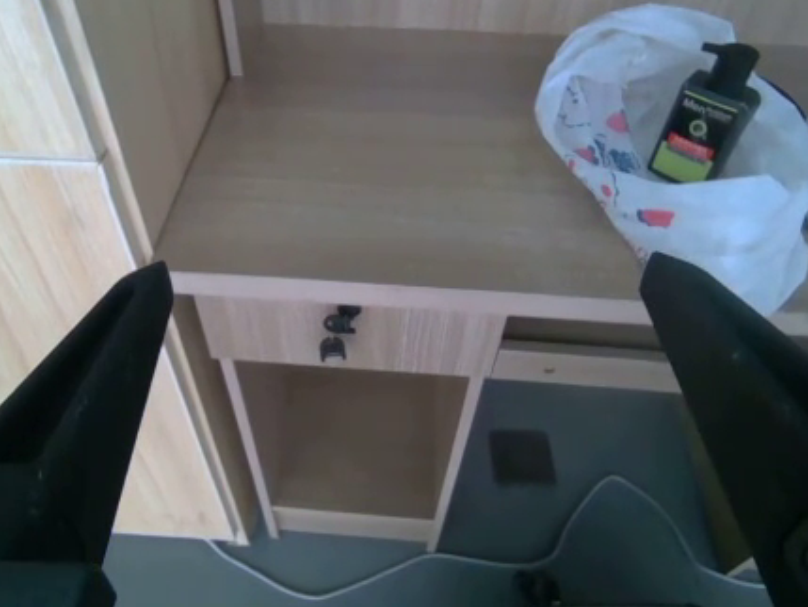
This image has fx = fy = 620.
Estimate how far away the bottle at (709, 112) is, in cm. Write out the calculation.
Actual size: about 6.2 cm
Edges: (678, 97), (742, 129)
Apparent size = sqrt((742 - 678)^2 + (129 - 97)^2) = 72 px
Distance from the camera = focal length * actual size / apparent size = 620 * 6.2 / 72 = 53.4 cm
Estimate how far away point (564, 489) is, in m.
1.083
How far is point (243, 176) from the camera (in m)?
0.604
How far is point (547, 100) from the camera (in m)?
0.606
